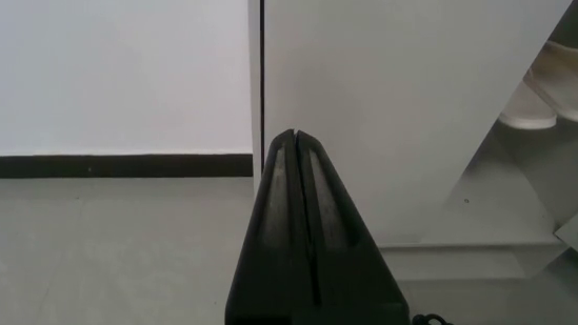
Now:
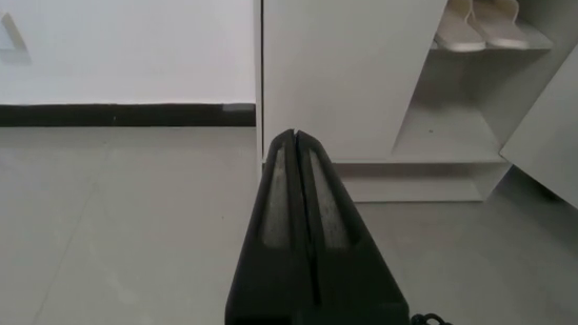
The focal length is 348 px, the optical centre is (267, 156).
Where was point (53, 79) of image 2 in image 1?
[14, 129]
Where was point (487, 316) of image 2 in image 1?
out of view
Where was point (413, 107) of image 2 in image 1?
hidden
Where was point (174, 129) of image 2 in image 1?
[159, 183]
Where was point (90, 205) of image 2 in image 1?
[55, 287]
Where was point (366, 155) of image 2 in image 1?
[392, 241]
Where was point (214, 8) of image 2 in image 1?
[203, 52]
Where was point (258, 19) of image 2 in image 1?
[256, 107]
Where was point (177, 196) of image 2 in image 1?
[160, 273]
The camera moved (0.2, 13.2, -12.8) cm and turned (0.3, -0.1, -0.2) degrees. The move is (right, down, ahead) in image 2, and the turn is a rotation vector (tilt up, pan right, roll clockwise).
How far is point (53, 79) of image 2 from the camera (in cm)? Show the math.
In image 1: (14, 129)
Lens distortion: small
Without the rotation = (14, 129) rotated by (-0.3, 0.1, 0.2) degrees = (15, 130)
Parallax in y = 130 - 79 = 51 px
Pixels from centre = 130 - 156 = -26 px
Depth = (focal length * move down - pixels from centre * move ahead) / parallax = (348 * 13.2 - (-26) * (-12.8)) / 51 = (4593.6 - 332.8) / 51 = 4260.8 / 51 = 83.5 cm
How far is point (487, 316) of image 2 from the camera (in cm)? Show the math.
In image 1: out of view, so can't triangulate
Depth by eye ≈ 61.1 cm
